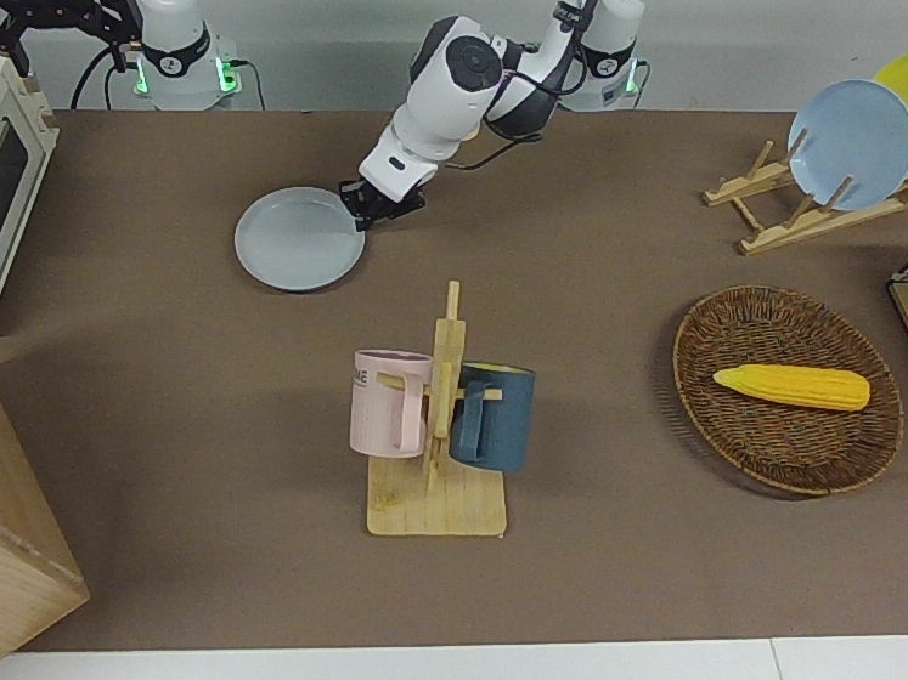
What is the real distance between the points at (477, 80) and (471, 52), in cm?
3.4
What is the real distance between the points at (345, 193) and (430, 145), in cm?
16.8
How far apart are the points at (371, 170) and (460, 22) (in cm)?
20.8
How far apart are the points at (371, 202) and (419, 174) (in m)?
0.133
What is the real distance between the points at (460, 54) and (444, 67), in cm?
2.3
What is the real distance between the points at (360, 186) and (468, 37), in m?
0.259
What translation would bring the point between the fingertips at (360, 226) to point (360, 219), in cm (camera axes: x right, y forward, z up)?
0.1, -2.8, 1.0
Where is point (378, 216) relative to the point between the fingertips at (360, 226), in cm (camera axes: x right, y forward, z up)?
2.8, -3.9, 1.3
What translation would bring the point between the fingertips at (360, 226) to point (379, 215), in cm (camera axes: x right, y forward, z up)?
3.0, -3.9, 1.4
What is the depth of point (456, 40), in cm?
81.9
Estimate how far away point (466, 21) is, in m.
0.896
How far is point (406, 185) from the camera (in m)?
0.891
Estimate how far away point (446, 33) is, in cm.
88.0
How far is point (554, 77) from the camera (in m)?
0.899
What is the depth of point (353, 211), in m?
1.036
